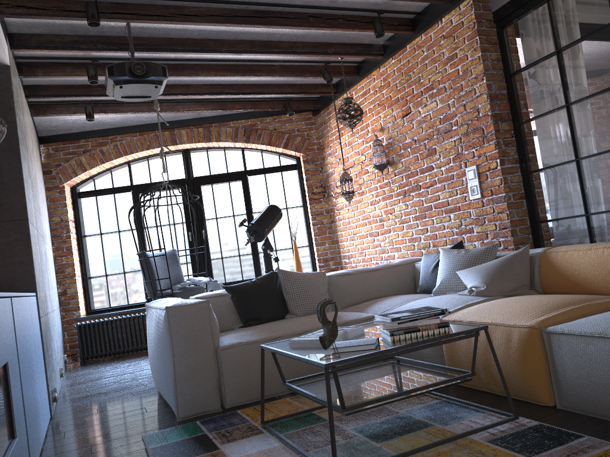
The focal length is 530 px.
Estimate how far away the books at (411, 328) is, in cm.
226.2
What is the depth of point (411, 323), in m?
2.276
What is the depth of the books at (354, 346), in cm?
213.3
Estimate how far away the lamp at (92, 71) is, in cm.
442.5
